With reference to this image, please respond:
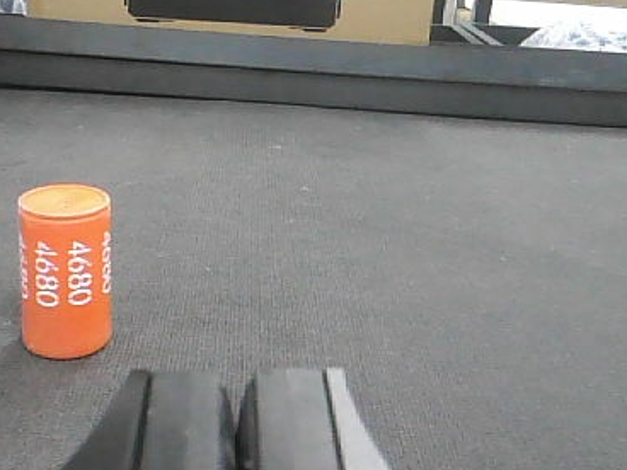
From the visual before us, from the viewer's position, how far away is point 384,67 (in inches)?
36.11

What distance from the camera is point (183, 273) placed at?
518mm

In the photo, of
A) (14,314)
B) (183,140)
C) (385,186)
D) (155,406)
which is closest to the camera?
(155,406)

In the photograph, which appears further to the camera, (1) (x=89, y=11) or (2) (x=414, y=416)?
(1) (x=89, y=11)

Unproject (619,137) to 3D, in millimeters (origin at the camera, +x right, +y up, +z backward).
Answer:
(321, 105, -933)

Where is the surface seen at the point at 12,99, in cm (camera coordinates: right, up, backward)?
(-31.5, 14.2, -85.3)

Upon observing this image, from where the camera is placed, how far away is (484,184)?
0.742 meters

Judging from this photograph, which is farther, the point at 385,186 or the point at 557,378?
the point at 385,186

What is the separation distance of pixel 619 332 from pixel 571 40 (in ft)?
3.827

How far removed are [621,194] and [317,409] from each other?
0.708 meters

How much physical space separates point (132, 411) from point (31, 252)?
31.5 centimetres

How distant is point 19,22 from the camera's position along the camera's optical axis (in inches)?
34.32

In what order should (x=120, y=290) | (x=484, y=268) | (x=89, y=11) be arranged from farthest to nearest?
(x=89, y=11) → (x=484, y=268) → (x=120, y=290)

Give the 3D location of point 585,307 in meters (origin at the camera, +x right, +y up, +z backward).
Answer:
(0.164, -0.043, -0.541)

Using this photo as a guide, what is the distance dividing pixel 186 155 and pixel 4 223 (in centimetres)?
21.0

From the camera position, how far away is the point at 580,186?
2.525ft

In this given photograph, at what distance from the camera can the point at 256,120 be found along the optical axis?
2.822ft

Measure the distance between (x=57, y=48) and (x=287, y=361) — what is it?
57.2 centimetres

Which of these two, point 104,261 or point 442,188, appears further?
point 442,188

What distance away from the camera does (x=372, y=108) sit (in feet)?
3.077

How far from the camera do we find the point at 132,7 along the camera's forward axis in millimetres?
884

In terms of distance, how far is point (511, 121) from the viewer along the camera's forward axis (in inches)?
37.53

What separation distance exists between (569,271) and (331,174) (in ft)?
0.725
